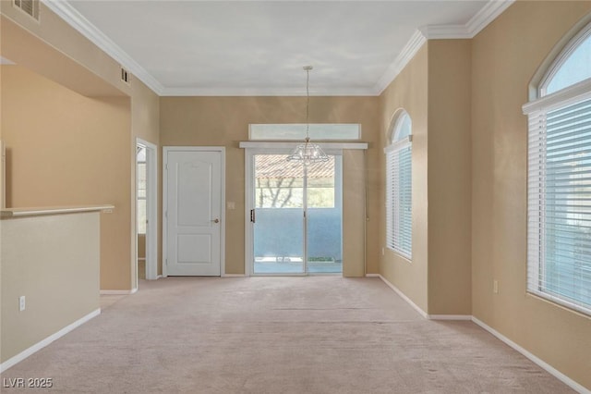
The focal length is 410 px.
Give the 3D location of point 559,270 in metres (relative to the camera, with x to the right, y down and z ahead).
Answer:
(1.86, 0.52, 2.91)

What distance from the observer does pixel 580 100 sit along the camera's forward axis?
105 inches

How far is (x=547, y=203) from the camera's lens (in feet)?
9.98

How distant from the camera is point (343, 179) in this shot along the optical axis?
21.6 feet

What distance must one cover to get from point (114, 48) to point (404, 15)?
317cm

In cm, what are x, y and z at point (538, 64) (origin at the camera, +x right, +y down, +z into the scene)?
(182, -99, 308)

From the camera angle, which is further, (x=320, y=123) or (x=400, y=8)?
(x=320, y=123)

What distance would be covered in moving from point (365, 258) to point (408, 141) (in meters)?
2.38

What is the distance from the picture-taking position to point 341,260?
663 centimetres

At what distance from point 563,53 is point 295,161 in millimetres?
4103

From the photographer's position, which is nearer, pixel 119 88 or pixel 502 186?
pixel 502 186

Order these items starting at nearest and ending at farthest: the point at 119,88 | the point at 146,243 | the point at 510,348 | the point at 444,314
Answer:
the point at 510,348 < the point at 444,314 < the point at 119,88 < the point at 146,243

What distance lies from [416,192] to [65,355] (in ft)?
12.1

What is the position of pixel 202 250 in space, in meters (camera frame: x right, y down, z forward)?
(-1.48, 0.84, 6.56)

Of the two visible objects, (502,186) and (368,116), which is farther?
(368,116)

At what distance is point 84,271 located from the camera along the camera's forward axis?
409 centimetres

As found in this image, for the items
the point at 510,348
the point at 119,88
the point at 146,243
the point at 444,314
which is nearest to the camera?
the point at 510,348

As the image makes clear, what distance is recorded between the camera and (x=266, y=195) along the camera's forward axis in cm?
663

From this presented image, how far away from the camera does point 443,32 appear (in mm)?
4152

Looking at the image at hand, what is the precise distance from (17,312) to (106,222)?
2279mm

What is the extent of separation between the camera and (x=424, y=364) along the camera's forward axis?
10.1ft

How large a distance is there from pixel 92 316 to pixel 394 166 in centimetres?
412

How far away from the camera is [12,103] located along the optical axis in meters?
5.23
